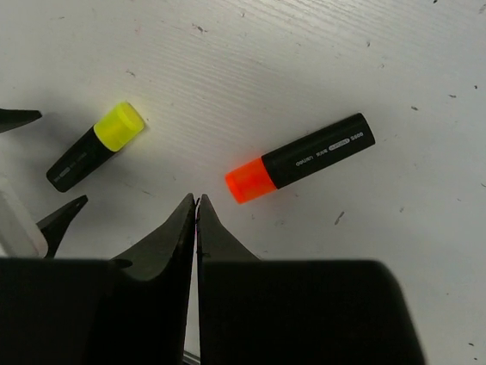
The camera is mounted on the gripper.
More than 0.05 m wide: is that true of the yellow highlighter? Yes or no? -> No
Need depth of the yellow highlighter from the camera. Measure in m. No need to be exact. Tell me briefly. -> Depth: 0.26 m.
